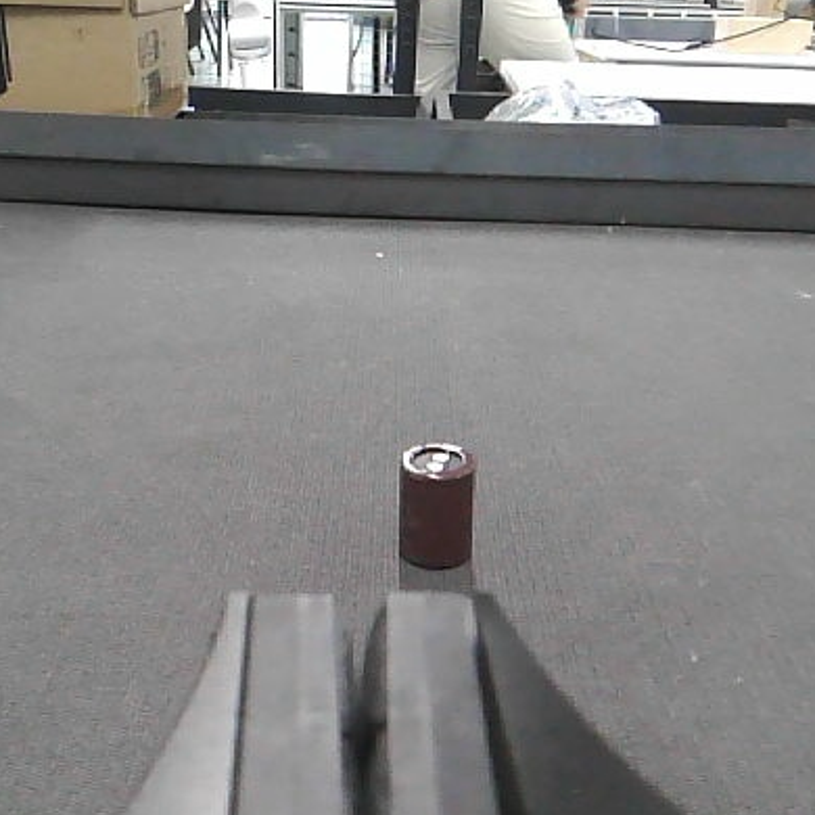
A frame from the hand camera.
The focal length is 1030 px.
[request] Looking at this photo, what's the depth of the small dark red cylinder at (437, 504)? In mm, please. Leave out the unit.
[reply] 389
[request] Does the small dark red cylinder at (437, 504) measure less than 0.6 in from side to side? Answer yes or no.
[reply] no
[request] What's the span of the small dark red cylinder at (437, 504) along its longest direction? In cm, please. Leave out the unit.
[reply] 4.9
